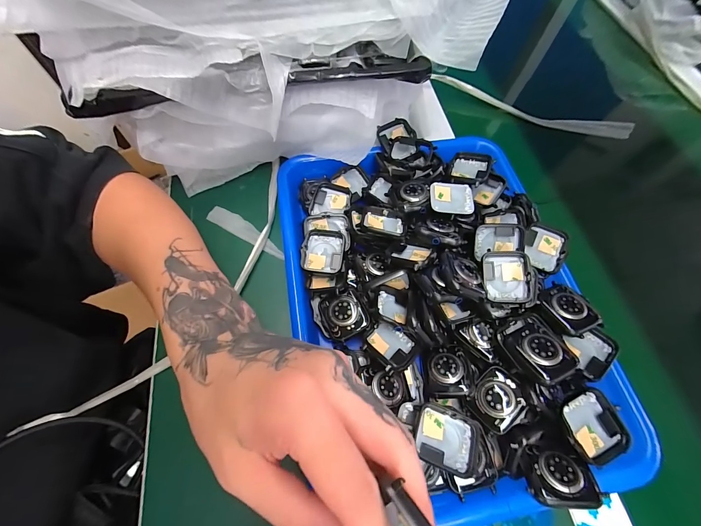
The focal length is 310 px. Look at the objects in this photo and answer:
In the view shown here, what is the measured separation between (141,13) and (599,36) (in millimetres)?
810

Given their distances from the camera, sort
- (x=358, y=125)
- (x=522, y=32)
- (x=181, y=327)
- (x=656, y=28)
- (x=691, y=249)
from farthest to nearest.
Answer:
(x=691, y=249)
(x=522, y=32)
(x=656, y=28)
(x=358, y=125)
(x=181, y=327)

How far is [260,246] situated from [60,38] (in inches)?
8.03

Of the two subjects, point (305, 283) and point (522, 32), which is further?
point (522, 32)

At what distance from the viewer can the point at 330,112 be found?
307mm

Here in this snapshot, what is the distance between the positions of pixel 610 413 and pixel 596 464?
0.119ft

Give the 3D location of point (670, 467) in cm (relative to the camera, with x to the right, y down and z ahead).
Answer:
(76.2, 48.7, 73.5)

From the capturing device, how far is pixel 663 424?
74.6 cm

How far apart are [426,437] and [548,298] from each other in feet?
0.496

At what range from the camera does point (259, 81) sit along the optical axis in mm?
256

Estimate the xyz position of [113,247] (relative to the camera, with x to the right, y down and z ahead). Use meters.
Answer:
(-0.180, -0.011, 0.234)

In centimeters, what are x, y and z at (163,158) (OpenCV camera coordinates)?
(-17.5, -9.8, 28.8)

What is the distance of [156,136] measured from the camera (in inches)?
11.05

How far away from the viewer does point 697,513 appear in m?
0.670

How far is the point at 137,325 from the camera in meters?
0.453

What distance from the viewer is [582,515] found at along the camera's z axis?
22.3 centimetres

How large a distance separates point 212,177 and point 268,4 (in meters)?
0.176

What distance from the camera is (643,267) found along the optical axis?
187.8 cm

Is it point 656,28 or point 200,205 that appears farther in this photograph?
point 656,28

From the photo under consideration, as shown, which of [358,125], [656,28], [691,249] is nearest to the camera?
[358,125]

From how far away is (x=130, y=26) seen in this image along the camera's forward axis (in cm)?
21.6

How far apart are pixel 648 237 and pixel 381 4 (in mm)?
2371

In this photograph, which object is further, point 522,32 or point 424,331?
point 522,32
